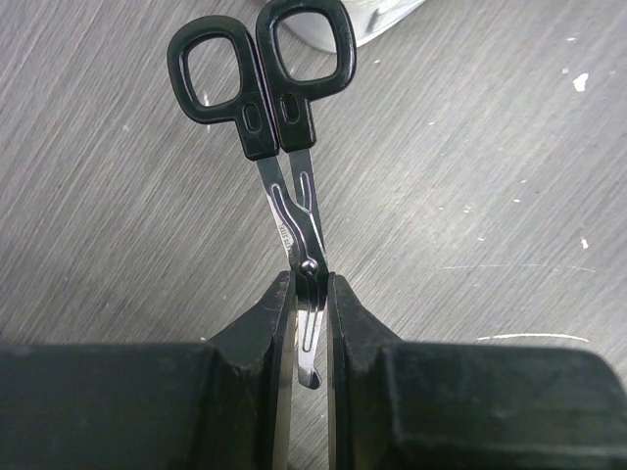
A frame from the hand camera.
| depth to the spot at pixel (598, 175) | 25.3 centimetres |
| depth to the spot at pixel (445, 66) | 24.3 centimetres |
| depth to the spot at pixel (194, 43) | 12.0 centimetres |
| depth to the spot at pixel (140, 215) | 26.4 centimetres |
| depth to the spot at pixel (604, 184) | 25.4 centimetres |
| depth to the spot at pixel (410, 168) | 25.5 centimetres |
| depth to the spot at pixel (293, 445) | 29.5 centimetres |
